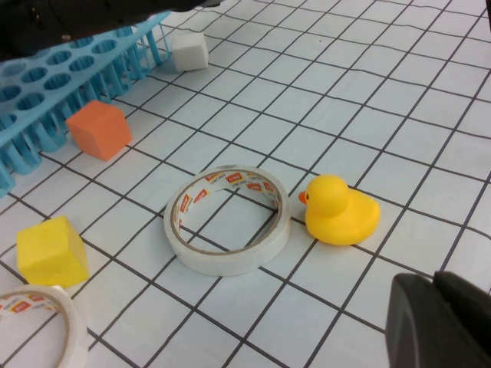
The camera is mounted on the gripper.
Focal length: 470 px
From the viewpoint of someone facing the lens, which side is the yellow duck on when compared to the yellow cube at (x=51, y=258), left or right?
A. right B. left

B.

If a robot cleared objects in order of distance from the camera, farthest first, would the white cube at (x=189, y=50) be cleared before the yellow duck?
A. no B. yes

B.

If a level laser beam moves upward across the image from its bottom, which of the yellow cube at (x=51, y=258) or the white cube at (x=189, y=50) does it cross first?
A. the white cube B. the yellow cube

B.

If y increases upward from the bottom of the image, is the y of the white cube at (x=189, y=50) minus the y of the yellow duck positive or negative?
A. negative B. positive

B.

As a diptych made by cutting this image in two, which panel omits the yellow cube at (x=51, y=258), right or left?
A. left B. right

B.

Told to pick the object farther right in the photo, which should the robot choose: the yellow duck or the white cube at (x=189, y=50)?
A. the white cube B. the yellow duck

B.

